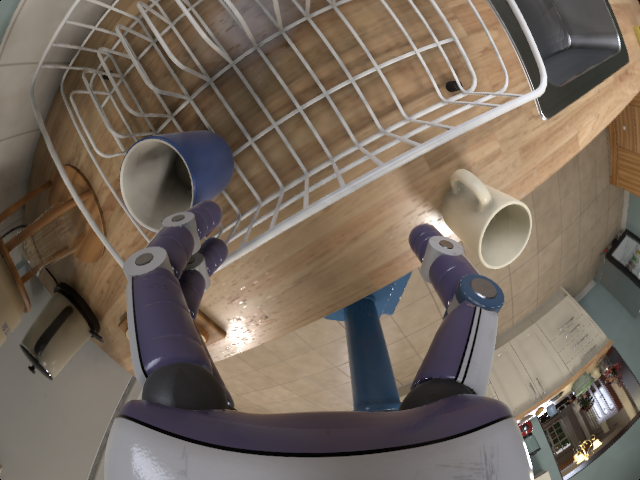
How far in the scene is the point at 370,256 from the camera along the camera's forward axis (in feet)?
1.043

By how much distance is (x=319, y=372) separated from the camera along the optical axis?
1951 mm

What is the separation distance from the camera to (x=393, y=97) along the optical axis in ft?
0.676

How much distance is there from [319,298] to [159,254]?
29.8 centimetres

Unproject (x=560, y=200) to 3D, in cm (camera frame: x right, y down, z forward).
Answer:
(185.8, -30.5, 117.7)

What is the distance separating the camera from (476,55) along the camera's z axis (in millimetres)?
189

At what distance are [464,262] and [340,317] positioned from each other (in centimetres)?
121.8

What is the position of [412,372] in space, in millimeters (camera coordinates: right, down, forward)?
(915, 1310, 2012)

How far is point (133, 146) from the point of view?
13.4 centimetres

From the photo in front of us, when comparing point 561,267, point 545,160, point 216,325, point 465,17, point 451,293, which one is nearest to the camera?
point 451,293

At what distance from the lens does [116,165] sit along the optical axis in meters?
0.250

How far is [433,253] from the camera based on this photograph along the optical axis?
10.3 cm

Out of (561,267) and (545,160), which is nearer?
(545,160)

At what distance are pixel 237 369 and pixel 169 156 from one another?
2.282 m

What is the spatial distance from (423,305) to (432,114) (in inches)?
63.02

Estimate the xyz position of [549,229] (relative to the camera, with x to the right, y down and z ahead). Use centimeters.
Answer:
(182.1, -8.3, 129.2)

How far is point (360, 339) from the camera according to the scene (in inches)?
35.22

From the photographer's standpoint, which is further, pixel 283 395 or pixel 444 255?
pixel 283 395

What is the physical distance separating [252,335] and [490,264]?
15.03 inches

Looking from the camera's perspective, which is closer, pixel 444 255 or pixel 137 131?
pixel 444 255

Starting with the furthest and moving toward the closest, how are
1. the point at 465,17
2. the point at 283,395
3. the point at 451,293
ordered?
the point at 283,395
the point at 465,17
the point at 451,293

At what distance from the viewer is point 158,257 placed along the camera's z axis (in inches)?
2.69

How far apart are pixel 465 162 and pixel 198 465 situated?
33.6cm
